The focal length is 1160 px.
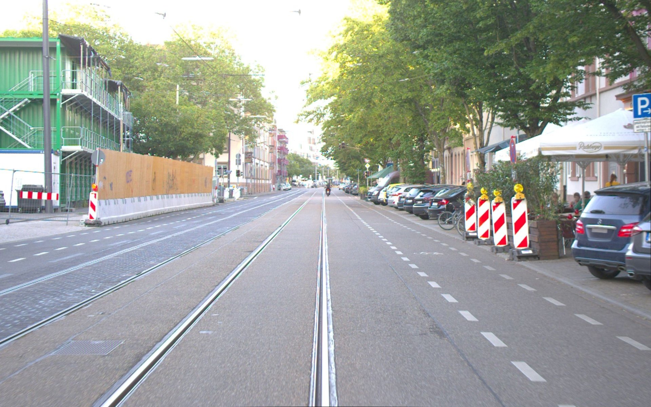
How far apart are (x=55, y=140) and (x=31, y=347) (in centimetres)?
5113

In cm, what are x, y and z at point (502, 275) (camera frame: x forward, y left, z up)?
(1988, -307, -130)

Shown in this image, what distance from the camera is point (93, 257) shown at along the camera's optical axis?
2403cm

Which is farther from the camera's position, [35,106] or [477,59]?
[35,106]

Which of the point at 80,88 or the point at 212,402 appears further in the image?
the point at 80,88

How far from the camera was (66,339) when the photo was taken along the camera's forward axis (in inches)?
449

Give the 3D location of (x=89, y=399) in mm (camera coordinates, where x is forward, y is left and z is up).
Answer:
(8261, 1662, -1410)

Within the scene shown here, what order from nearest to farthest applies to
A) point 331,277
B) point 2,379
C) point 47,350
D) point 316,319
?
point 2,379 → point 47,350 → point 316,319 → point 331,277

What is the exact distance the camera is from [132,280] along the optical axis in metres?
18.3

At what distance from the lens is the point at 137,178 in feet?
169

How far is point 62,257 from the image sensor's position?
79.1 ft

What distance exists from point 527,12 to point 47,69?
35.2 m

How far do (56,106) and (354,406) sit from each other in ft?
161

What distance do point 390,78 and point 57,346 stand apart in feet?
171

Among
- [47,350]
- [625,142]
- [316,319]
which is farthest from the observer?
[625,142]

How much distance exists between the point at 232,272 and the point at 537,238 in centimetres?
695

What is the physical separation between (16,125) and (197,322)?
161 ft

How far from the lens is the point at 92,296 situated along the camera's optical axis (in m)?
15.8

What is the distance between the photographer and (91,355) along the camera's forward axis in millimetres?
10238

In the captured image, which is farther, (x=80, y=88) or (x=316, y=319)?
(x=80, y=88)

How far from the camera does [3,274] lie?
19479 millimetres

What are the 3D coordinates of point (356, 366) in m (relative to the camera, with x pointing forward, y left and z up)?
(9.68, -0.28, -1.38)

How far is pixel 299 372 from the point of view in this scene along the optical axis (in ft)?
30.7
